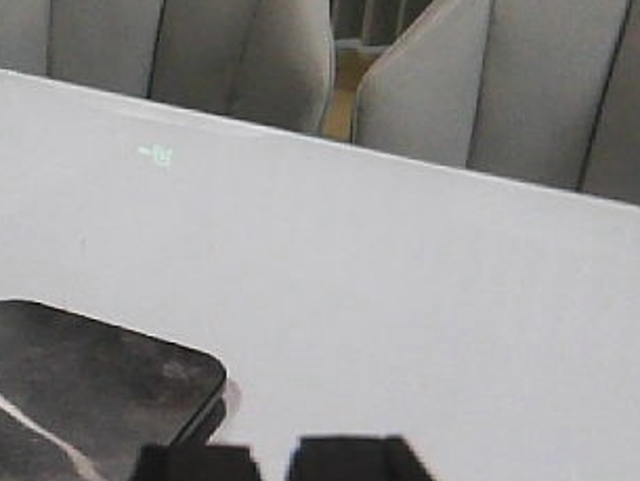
How far is the point at 359,299 from the point at 317,3?
a) 102 centimetres b) 179 centimetres c) 57 centimetres
c
What's the additional depth of the point at 252,225 compared with the point at 32,322?
a) 13 centimetres b) 7 centimetres c) 4 centimetres d) 24 centimetres
d
what depth is the point at 613,162 at
a) 34 centimetres b) 63 centimetres c) 211 centimetres d) 115 centimetres
d
Tell me how far into the scene the point at 154,393 sits, measured from the camera.
a) 84 centimetres b) 47 centimetres
b
Camera-to-point at 317,3 range?
a) 42 centimetres b) 116 centimetres c) 192 centimetres d) 69 centimetres
b
Measure how far the point at 154,393 and the point at 305,93 are from each other.
a) 124 centimetres b) 69 centimetres
b
The point at 305,93 is how far from the camera?
a) 112 centimetres b) 65 centimetres
a
